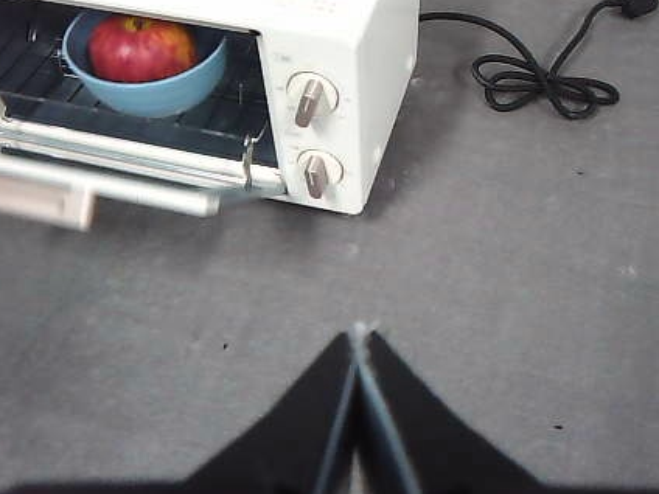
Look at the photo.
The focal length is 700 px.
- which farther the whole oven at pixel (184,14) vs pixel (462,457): the whole oven at pixel (184,14)
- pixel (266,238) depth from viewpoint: 59.5cm
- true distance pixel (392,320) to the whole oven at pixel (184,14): 26.7cm
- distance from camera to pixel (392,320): 54.2cm
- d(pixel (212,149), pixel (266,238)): 8.7cm
